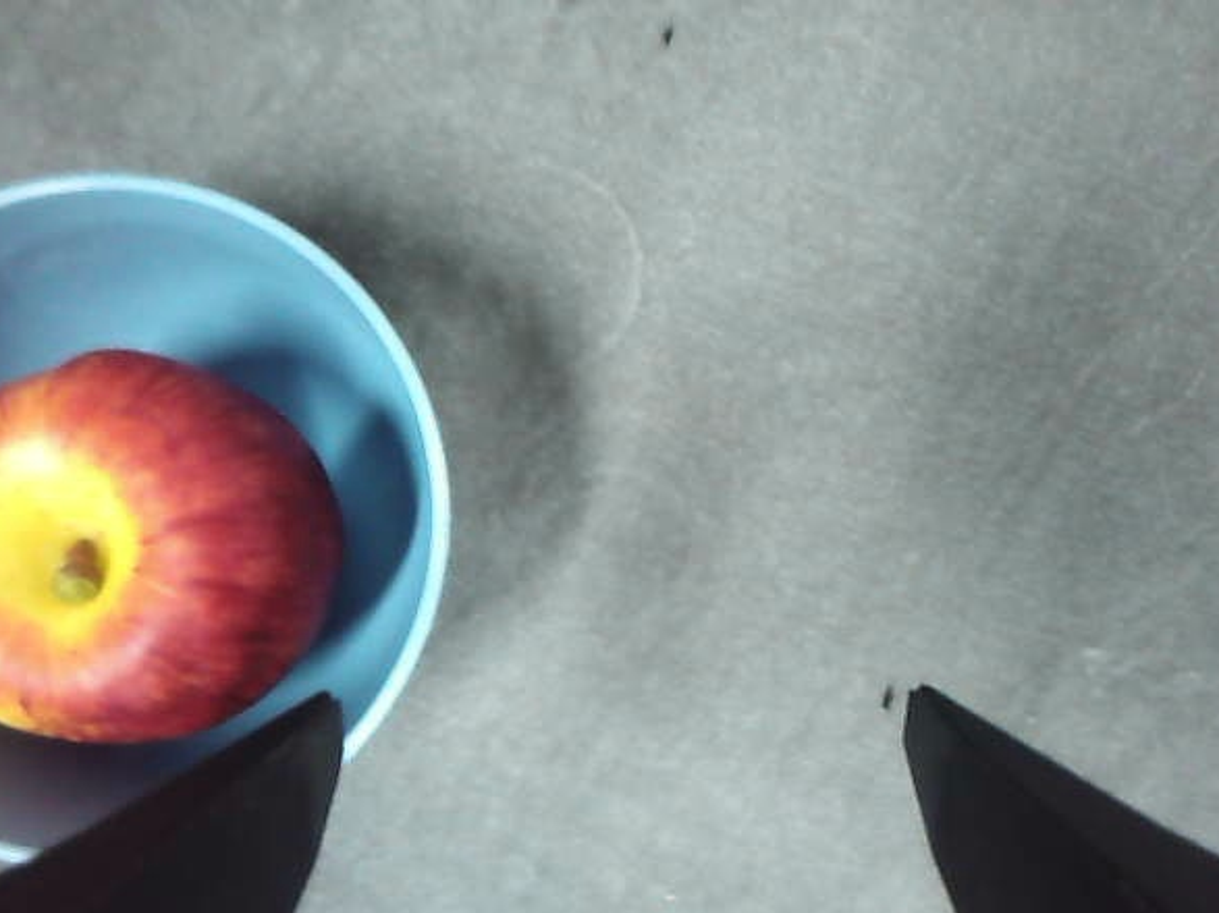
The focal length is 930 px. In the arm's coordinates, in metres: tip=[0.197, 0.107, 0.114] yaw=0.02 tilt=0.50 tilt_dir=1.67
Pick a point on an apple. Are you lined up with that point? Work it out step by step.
Apple: pixel (144, 517)
Where the gripper would land: (644, 673)
Error right in the image ≈ -0.079 m
Error up in the image ≈ 0.029 m
Image right, in the arm's axes = (cos(yaw), sin(yaw)) = (cos(0.02), sin(0.02)) = (1.000, 0.020)
Image up, in the arm's axes = (-sin(yaw), cos(yaw)) = (-0.020, 1.000)
Move = error right × image right + error up × image up = -0.079 × (1.000, 0.020) + 0.029 × (-0.020, 1.000) = (-0.080, 0.027) m
Target = tip + move = (0.197, 0.107) + (-0.080, 0.027) = (0.117, 0.134) m
Length of the move = √((-0.080)² + 0.027²) = 0.084 m
Lined up (within 0.02 m)? 0.084 ≥ 0.02, so no
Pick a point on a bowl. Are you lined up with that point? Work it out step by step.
Bowl: pixel (65, 264)
Where the gripper would land: (644, 673)
Error right in the image ≈ -0.114 m
Error up in the image ≈ 0.081 m
Image right, in the arm's axes = (cos(yaw), sin(yaw)) = (cos(0.02), sin(0.02)) = (1.000, 0.020)
Image up, in the arm's axes = (-sin(yaw), cos(yaw)) = (-0.020, 1.000)
Move = error right × image right + error up × image up = -0.114 × (1.000, 0.020) + 0.081 × (-0.020, 1.000) = (-0.116, 0.079) m
Target = tip + move = (0.197, 0.107) + (-0.116, 0.079) = (0.081, 0.186) m
Length of the move = √((-0.116)² + 0.079²) = 0.140 m
Lined up (within 0.02 m)? 0.140 ≥ 0.02, so no
